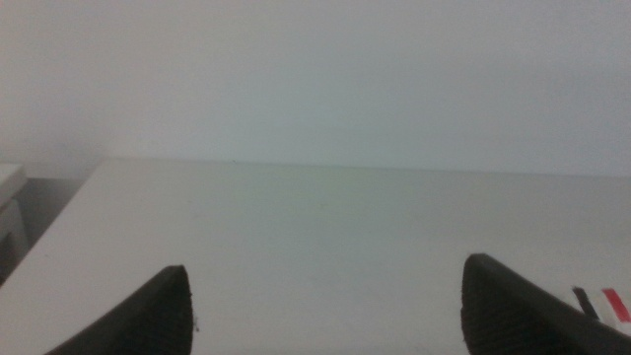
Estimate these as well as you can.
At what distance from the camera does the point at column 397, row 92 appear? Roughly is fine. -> Estimated at 25 inches.
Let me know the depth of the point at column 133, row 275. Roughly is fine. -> The camera is 16 inches from the point at column 133, row 275.
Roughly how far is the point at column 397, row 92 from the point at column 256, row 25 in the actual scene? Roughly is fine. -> Straight line: 8 inches.
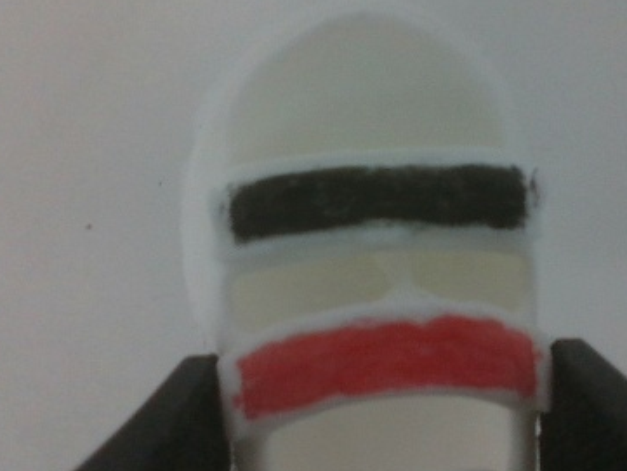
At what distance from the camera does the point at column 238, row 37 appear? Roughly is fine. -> Estimated at 8 inches.
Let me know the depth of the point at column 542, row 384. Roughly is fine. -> The camera is 5 inches from the point at column 542, row 384.
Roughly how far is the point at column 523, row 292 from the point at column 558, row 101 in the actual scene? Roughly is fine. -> Straight line: 2 inches.
